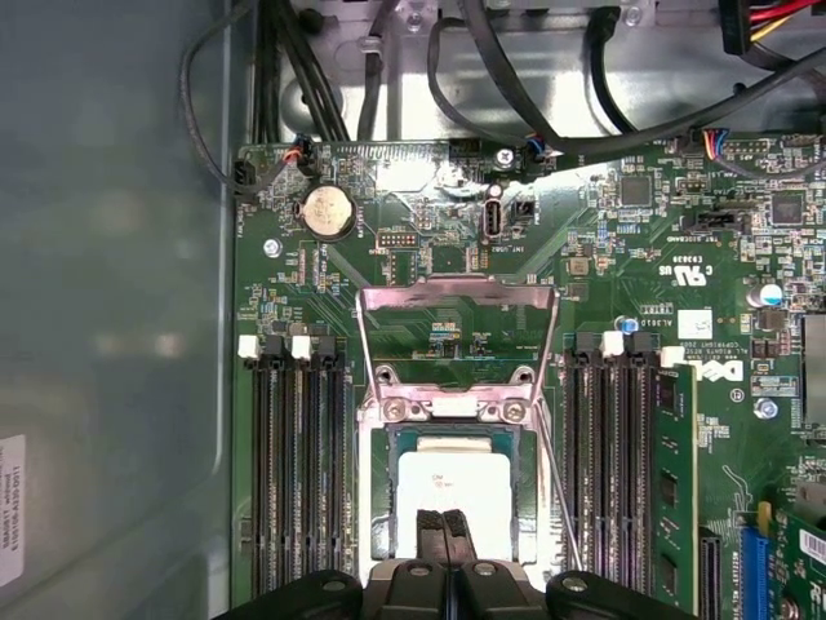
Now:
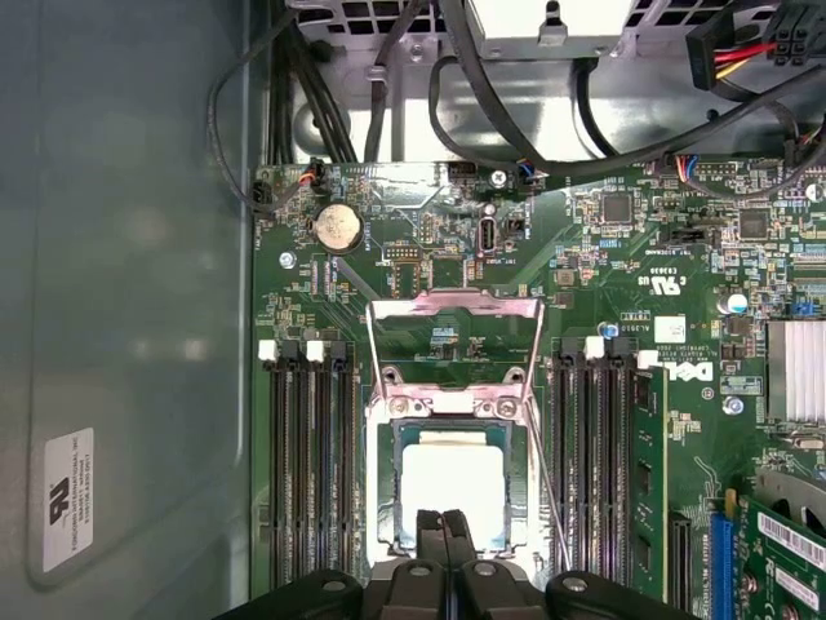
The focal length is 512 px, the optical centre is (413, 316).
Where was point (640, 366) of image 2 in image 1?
[664, 364]
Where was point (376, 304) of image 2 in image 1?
[367, 292]
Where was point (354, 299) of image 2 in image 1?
[345, 290]
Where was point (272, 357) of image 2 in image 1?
[254, 354]
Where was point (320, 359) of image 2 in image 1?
[307, 357]
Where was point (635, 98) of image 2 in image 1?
[653, 72]
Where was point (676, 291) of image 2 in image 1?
[702, 281]
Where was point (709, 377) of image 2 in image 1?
[738, 377]
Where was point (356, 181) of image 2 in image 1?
[348, 161]
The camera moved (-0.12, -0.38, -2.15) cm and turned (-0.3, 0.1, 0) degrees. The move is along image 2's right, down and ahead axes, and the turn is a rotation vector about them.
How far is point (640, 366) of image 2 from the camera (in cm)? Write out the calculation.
Match in image 1: (664, 364)
Lens distortion: small
Without the rotation = (664, 364) rotated by (0.3, -0.1, 0) degrees = (663, 361)
Shift in x = 663 - 640 = 23 px
Pixels from centre = 663 - 413 = 250 px
Depth = (focal length × move right - pixels from centre × move ahead) / shift = (512 × (-0.12) - 250 × (-2.15)) / 23 = (-61.44 - (-537.5)) / 23 = 476.06 / 23 = 20.7 cm
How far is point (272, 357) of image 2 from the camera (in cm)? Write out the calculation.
Match in image 1: (254, 354)
Lens distortion: small
Without the rotation = (254, 354) rotated by (0.3, -0.1, 0) degrees = (253, 351)
Shift in x = 253 - 272 = -19 px
Pixels from centre = 253 - 413 = -160 px
Depth = (focal length × move right - pixels from centre × move ahead) / shift = (512 × (-0.12) - (-160) × (-2.15)) / (-19) = (-61.44 - 344) / (-19) = -405.44 / (-19) = 21.3 cm
